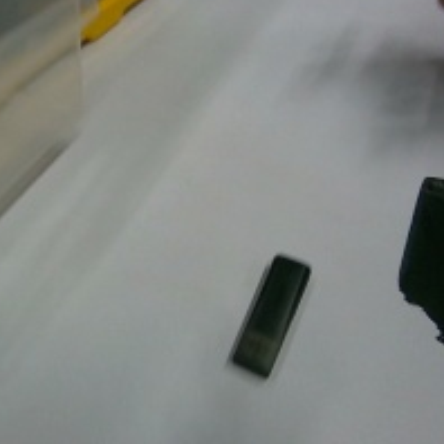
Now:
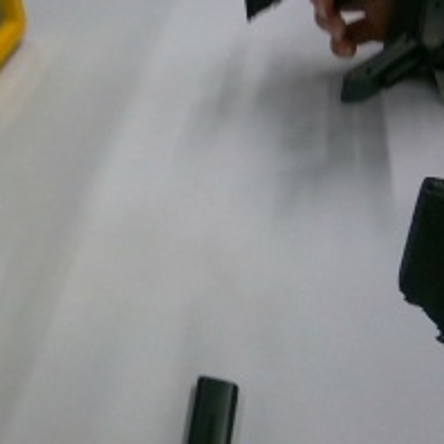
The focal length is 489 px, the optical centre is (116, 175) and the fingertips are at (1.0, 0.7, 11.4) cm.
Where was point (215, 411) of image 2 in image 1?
[286, 283]
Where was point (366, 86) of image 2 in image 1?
out of view
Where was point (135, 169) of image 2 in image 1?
[237, 105]
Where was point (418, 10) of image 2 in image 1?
out of view
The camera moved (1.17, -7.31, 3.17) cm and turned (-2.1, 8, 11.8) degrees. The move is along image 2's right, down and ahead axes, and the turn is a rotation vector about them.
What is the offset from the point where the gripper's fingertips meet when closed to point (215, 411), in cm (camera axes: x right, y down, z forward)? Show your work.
In image 1: (286, 283)
Lens distortion: small
Without the rotation = (286, 283) rotated by (2.1, -8, -11.8) degrees = (228, 232)
Disparity in y = 232 - 411 = -179 px
Pixels from centre = 232 - 175 = 57 px
Depth = (focal length * move down - pixels from centre * move ahead) / disparity = (489 * (-7.31) - 57 * 3.17) / (-179) = (-3574.59 - 180.69) / (-179) = -3755.28 / (-179) = 21.0 cm
Right of the camera = (x - centre x) * depth / focal length = (215 - 116) * 21.0 / 489 = 4.3 cm
Down from the camera = (y - centre y) * depth / focal length = (411 - 175) * 21.0 / 489 = 10.1 cm
Offset = (right, down, depth) - fingertips = (4.3, 10.1, 21.0) - (1.0, 0.7, 11.4) = (3.3, 9.4, 9.6) cm
Between the fingers? no
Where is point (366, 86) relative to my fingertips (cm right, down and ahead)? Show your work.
In image 1: out of view, so can't triangulate
Estimated depth: about 25.4 cm
Right of the camera = (x - centre x) * depth / focal length = (366 - 116) * 25.4 / 489 = 13.0 cm
Down from the camera = (y - centre y) * depth / focal length = (86 - 175) * 25.4 / 489 = -4.6 cm
Offset = (right, down, depth) - fingertips = (13.0, -4.6, 25.4) - (1.0, 0.7, 11.4) = (12.0, -5.3, 14.0) cm
Between the fingers? no
